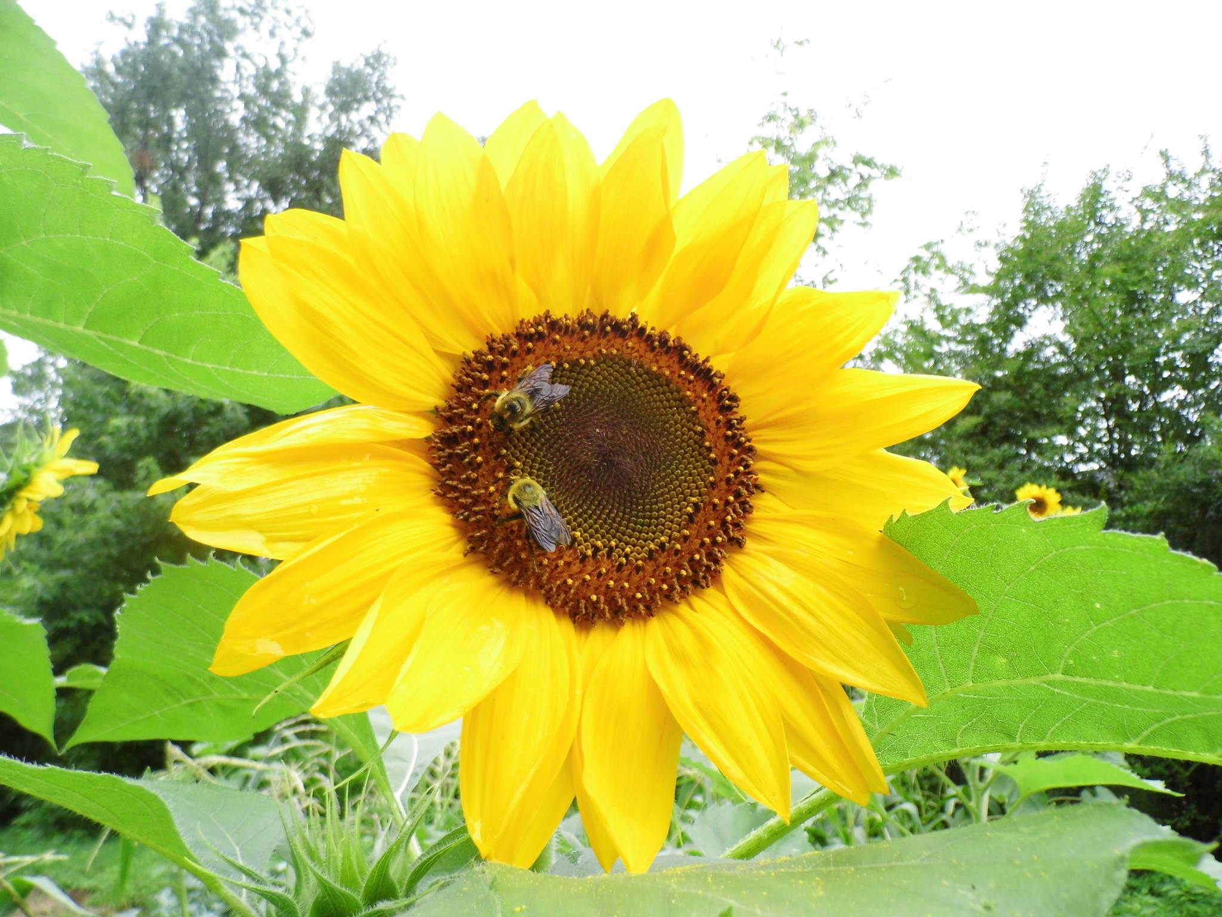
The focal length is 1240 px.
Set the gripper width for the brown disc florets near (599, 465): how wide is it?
Best guess: 61 millimeters.
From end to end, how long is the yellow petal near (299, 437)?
I make the yellow petal near (299, 437) about 50 millimeters.
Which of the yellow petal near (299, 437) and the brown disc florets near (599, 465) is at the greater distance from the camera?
I'd go with the brown disc florets.
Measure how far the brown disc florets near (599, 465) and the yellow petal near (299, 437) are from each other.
80 millimeters
